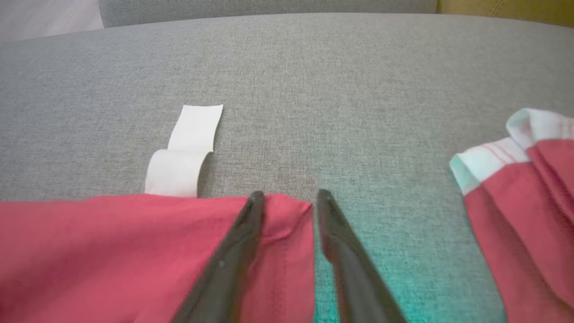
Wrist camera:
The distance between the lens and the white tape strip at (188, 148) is 11.9 centimeters.
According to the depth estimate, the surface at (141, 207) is 10.0 centimeters from the camera.
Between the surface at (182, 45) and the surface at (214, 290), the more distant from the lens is the surface at (182, 45).
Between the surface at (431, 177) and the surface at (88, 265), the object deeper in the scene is the surface at (431, 177).
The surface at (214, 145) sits 12.1 centimeters from the camera.
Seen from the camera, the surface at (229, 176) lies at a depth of 11.2 centimeters.
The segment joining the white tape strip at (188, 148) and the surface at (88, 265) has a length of 6.7 centimeters.
